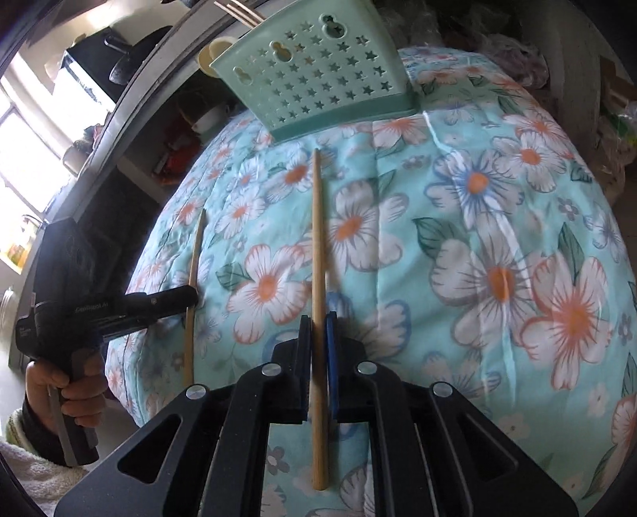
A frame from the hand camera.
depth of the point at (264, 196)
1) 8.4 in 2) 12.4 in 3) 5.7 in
1
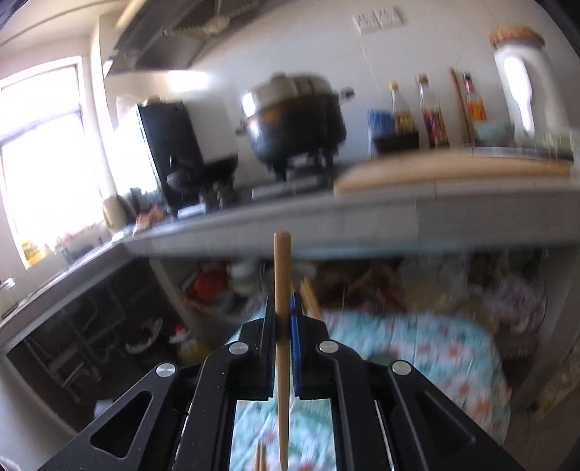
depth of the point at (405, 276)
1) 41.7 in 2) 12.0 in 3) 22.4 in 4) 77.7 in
3
